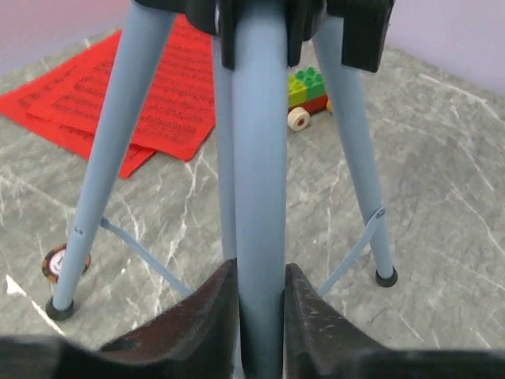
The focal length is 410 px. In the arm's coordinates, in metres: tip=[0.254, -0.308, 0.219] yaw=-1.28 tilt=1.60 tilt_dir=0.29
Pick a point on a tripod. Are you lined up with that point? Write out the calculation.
Tripod: at (277, 18)
Spot straight below the gripper: (261, 270)
Gap right in the image ~ -0.001 m
Gap up in the image ~ 0.025 m
Image right, in the arm's axes = (cos(yaw), sin(yaw)) = (cos(-1.28), sin(-1.28)) = (0.287, -0.958)
Image up, in the arm's axes = (-sin(yaw), cos(yaw)) = (0.958, 0.287)
Move = gap right * image right + gap up * image up = -0.001 * (0.287, -0.958) + 0.025 * (0.958, 0.287) = (0.024, 0.008) m
Goal = tip + move = (0.254, -0.308) + (0.024, 0.008) = (0.278, -0.300) m
Length of the move = sqrt(0.024**2 + 0.008**2) = 0.025 m
Lined up (within 0.02 m)? 0.025 >= 0.02, so no
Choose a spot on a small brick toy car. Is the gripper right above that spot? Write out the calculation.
Small brick toy car: at (308, 101)
Spot straight below the gripper: (261, 270)
Gap right in the image ~ 0.052 m
Gap up in the image ~ 0.356 m
Image right, in the arm's axes = (cos(yaw), sin(yaw)) = (cos(-1.28), sin(-1.28)) = (0.287, -0.958)
Image up, in the arm's axes = (-sin(yaw), cos(yaw)) = (0.958, 0.287)
Move = gap right * image right + gap up * image up = 0.052 * (0.287, -0.958) + 0.356 * (0.958, 0.287) = (0.356, 0.052) m
Goal = tip + move = (0.254, -0.308) + (0.356, 0.052) = (0.610, -0.256) m
Length of the move = sqrt(0.356**2 + 0.052**2) = 0.360 m
Lined up (within 0.02 m)? 0.360 >= 0.02, so no
